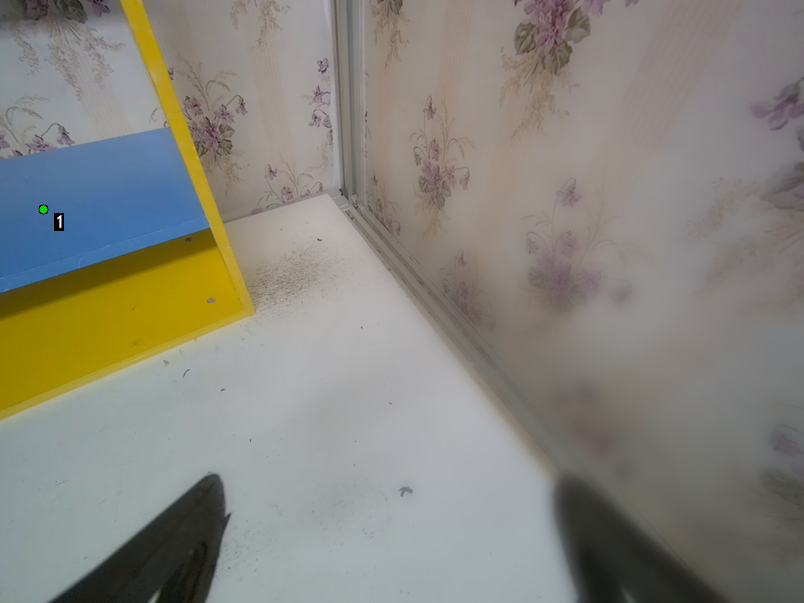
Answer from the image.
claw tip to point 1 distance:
41.4 cm
